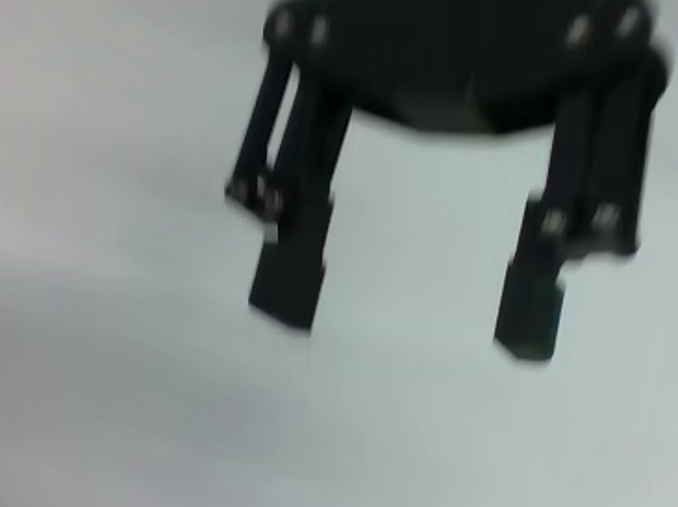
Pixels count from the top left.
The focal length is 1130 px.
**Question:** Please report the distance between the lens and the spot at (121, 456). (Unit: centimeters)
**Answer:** Its depth is about 35.6 centimeters.

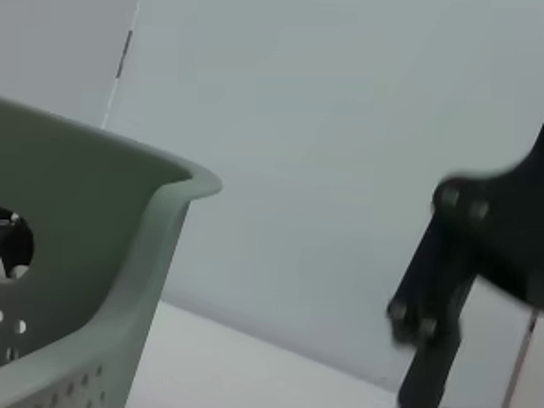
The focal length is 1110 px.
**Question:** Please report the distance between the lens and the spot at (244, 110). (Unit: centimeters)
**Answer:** Its depth is about 89.3 centimeters.

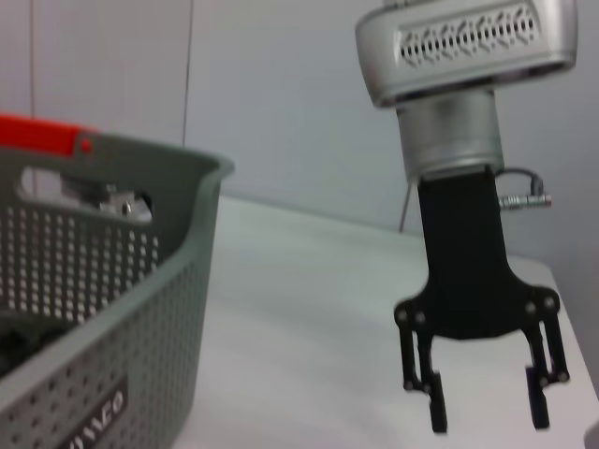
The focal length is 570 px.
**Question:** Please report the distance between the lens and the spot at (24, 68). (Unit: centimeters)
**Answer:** Its depth is about 56.2 centimeters.

